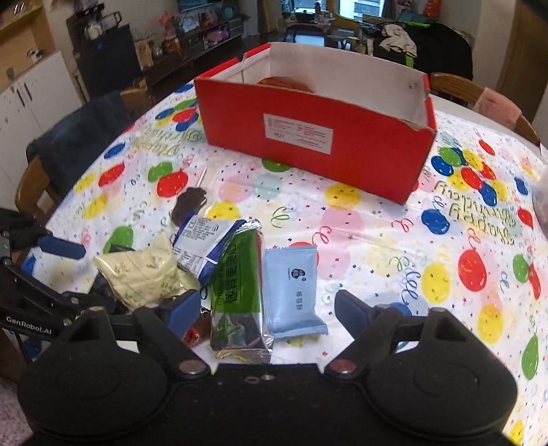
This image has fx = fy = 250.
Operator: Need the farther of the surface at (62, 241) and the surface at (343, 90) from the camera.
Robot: the surface at (343, 90)
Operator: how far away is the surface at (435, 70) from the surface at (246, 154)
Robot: 186.2cm
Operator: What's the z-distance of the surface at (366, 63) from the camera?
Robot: 32.9cm
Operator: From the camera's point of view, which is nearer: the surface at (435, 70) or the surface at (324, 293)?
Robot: the surface at (324, 293)
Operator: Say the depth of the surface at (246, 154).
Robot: 33.7cm
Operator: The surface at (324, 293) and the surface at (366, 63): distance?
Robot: 36.7cm
